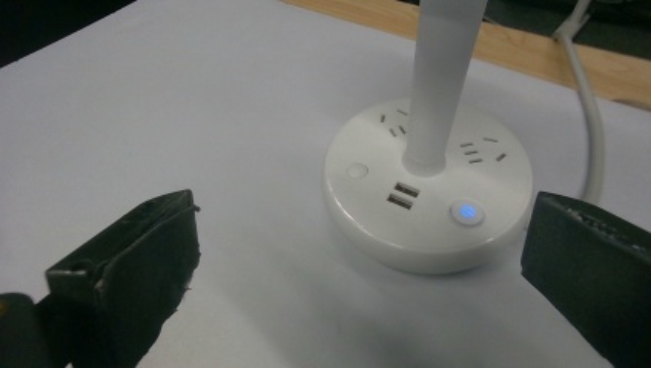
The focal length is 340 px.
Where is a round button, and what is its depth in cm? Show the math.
Position in the image: (467, 210)
Edge pixels: (450, 212), (482, 212)
Size in pixels = 482 − 450 = 32 px
Physical size ≈ 1.6 cm
Distance from the camera = focal length × physical size ÷ size in pixels = 340 × 1.6 ÷ 32 = 17.0 cm
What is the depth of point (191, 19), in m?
0.391
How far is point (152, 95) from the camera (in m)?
0.309
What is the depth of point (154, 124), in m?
0.284
